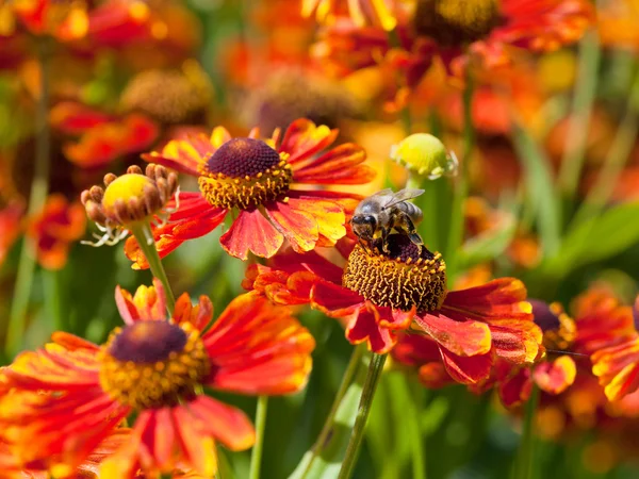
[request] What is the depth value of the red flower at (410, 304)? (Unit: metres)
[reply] Maybe 0.21 m.
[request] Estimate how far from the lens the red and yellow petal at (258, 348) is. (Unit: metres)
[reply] Roughly 0.19 m from the viewpoint.
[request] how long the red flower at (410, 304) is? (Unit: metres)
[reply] It comes to about 0.05 m.
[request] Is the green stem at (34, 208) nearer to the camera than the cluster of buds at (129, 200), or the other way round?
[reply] Going with the cluster of buds.
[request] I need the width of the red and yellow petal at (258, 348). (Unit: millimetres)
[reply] 13 mm
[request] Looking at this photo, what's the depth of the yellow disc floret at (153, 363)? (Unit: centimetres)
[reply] Around 19 cm.
